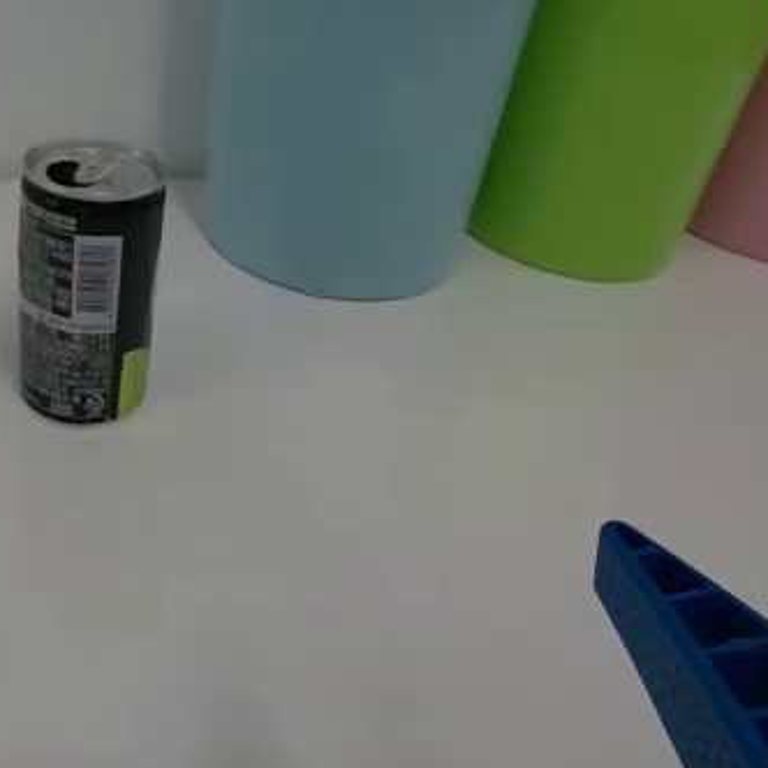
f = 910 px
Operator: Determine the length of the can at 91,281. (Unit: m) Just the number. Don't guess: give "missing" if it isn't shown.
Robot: 0.111
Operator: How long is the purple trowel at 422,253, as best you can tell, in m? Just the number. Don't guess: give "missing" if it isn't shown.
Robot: missing
